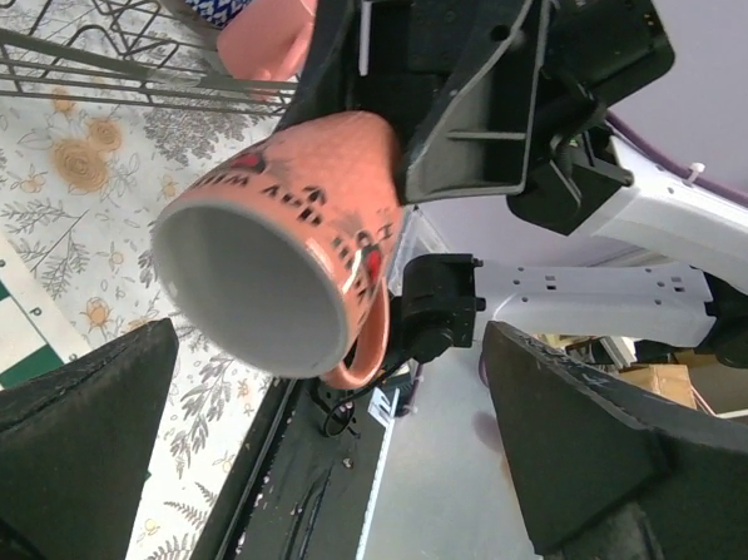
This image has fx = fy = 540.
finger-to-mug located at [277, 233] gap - 3.1 cm
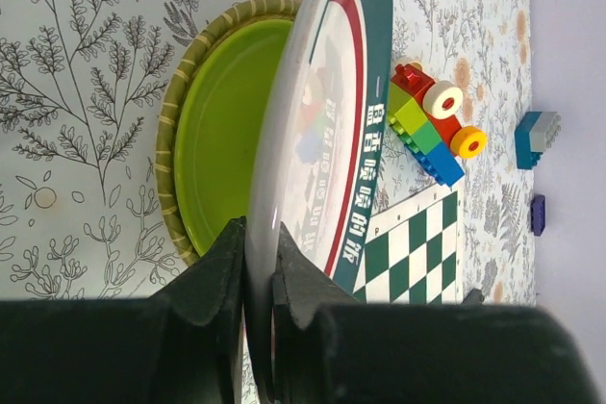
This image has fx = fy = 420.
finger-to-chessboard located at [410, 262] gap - 30.3 cm
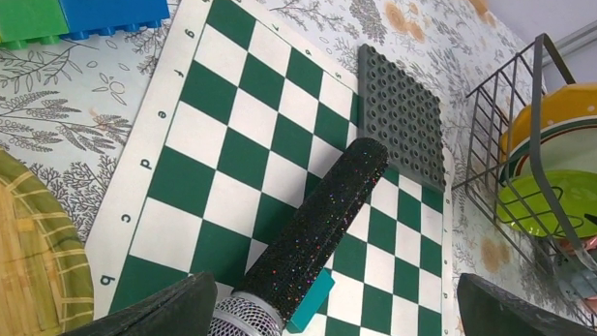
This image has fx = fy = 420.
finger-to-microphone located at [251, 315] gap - 9.1 cm
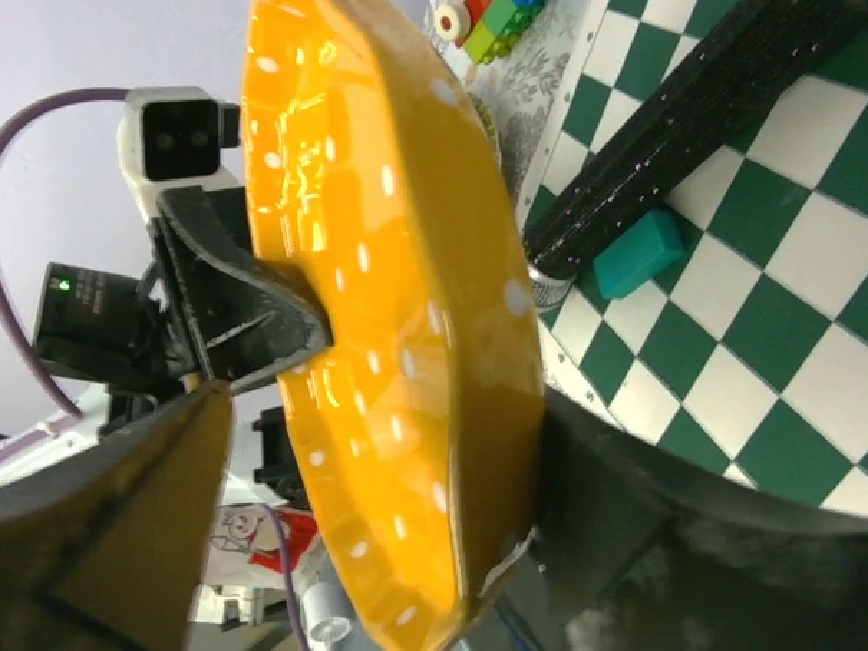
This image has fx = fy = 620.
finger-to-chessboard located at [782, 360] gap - 19.4 cm
